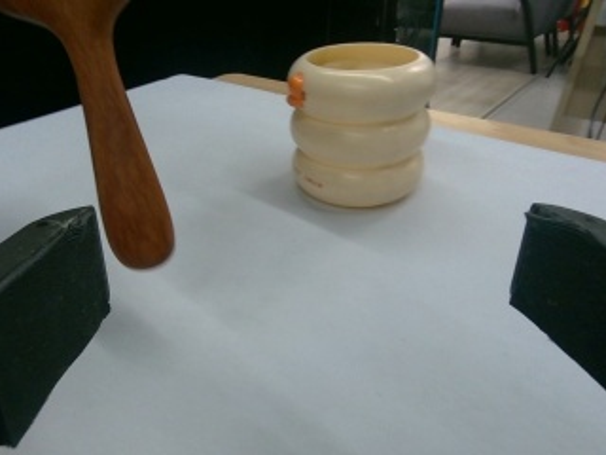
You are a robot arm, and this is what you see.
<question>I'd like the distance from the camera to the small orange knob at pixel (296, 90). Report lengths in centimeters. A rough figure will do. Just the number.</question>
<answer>28</answer>
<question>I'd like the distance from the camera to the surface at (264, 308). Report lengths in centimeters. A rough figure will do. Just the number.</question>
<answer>23</answer>
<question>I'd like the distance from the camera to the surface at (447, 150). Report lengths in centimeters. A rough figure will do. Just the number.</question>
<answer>39</answer>
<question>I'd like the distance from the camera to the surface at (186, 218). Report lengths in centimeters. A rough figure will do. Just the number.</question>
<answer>31</answer>
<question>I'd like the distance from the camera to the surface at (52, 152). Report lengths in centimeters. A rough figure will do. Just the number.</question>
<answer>42</answer>
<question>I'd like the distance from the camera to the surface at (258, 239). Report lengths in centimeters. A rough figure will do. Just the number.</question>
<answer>29</answer>
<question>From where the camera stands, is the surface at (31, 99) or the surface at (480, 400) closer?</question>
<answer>surface at (480, 400)</answer>
